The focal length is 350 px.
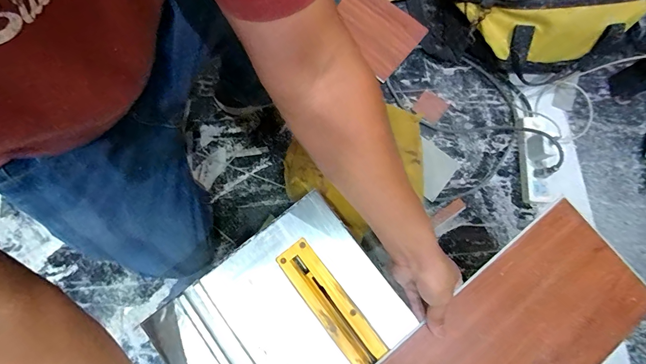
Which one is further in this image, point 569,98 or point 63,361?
point 569,98

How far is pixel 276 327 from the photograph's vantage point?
479mm

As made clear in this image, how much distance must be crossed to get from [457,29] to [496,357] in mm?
721

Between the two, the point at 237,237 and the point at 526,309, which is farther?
the point at 237,237

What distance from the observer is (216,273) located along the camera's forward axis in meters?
0.487

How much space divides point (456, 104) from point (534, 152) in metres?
0.202

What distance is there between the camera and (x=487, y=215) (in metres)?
0.795

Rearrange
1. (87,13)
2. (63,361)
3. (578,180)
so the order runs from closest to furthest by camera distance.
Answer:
(87,13)
(63,361)
(578,180)

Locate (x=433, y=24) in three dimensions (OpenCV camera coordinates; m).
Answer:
(0.284, -0.404, 0.866)

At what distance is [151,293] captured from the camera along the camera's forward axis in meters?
0.750

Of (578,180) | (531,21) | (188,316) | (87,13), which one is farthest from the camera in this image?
(578,180)

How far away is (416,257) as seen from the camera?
421 millimetres

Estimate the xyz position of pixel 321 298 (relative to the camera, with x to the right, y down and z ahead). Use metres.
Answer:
(-0.002, 0.158, 0.484)

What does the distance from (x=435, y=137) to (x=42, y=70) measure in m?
0.744

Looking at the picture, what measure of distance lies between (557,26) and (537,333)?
2.005 feet

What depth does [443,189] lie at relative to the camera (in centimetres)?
79.7

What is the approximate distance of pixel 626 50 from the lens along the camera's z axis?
0.884 m

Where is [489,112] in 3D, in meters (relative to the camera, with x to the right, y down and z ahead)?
(0.407, -0.172, 0.836)

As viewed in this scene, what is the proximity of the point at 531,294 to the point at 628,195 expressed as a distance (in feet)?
1.811

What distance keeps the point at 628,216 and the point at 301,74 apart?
89.4 centimetres

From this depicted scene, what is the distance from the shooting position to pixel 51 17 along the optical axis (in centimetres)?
23.1

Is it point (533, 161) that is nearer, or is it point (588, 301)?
point (588, 301)

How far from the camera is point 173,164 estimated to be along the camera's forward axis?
0.526 meters
